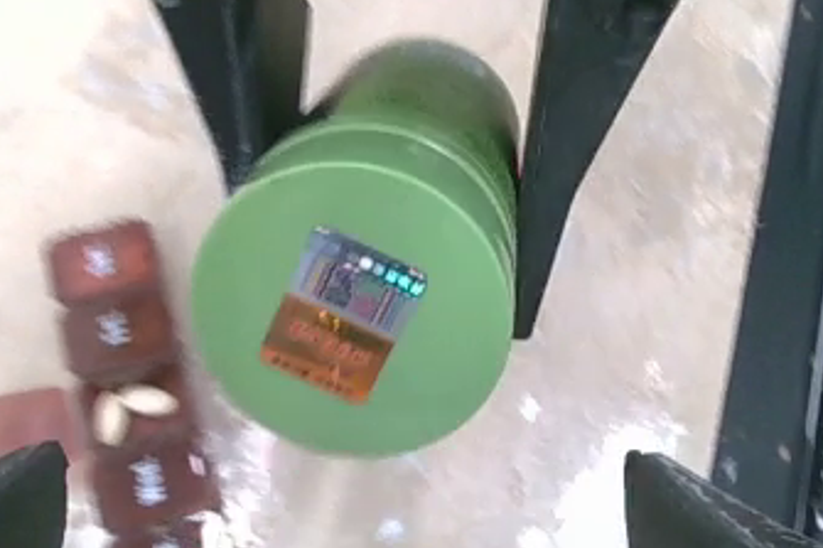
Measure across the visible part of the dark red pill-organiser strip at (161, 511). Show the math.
True size ~ 3.9 cm
Opposite edges: (103, 524), (220, 499)
Size in pixels = sqrt((220 - 103)**2 + (524 - 499)**2) = 120 px
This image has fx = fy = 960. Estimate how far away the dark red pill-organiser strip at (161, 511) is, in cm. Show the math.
Depth = focal length * true size / size in pixels = 960 * 3.9 / 120 = 31.2 cm
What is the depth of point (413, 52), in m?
0.204
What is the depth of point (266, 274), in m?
0.142
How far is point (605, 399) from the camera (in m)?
0.366
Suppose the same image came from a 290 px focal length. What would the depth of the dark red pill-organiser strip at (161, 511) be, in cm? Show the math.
Depth = focal length * true size / size in pixels = 290 * 3.9 / 120 = 9.4 cm
